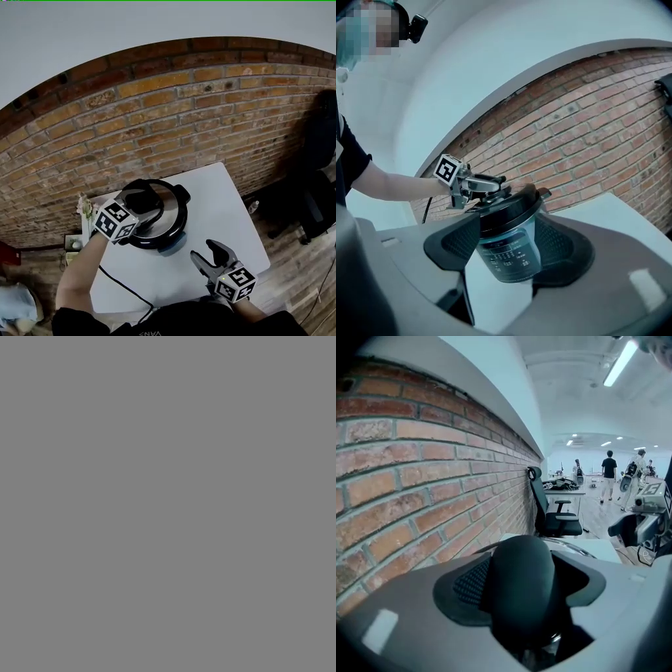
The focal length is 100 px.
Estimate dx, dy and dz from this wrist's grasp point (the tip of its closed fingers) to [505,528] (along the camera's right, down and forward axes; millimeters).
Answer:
(-21, 100, 518)

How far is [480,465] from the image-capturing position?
0.417m

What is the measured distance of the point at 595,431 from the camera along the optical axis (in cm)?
154.3

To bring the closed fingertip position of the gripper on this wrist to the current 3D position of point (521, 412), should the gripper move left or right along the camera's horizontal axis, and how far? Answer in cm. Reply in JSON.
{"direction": "right", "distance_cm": 6.0}

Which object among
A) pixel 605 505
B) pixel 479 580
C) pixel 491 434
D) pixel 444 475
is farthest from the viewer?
pixel 605 505

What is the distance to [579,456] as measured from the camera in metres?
4.175

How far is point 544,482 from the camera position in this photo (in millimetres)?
1737

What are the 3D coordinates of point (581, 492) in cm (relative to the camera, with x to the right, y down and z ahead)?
(120.0, -18.5, 126.4)

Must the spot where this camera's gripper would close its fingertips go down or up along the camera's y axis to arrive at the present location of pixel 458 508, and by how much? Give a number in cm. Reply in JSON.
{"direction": "up", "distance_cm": 3.9}

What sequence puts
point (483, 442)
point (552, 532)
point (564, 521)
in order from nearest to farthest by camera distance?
1. point (483, 442)
2. point (564, 521)
3. point (552, 532)

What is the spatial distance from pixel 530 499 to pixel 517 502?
531mm

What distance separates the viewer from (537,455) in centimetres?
193.9

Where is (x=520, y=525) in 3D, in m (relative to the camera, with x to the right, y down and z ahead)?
(0.148, 0.201, 0.904)

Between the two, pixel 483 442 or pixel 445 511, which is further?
pixel 483 442

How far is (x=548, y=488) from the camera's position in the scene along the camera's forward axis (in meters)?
1.587

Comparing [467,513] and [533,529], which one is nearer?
[467,513]

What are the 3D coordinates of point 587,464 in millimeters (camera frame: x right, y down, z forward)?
(4452, -2207, 3994)

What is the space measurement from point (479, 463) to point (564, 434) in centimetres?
285.8

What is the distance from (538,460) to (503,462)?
1798 millimetres

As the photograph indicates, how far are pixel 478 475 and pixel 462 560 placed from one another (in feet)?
1.221

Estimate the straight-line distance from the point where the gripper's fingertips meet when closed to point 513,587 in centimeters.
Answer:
4.6

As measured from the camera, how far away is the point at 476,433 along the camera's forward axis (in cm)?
37.0

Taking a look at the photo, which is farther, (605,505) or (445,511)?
(605,505)

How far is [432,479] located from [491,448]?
1.138 feet

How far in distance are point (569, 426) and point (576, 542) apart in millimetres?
2924

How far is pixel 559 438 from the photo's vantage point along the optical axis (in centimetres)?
417.2

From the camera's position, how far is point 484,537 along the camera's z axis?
442 mm
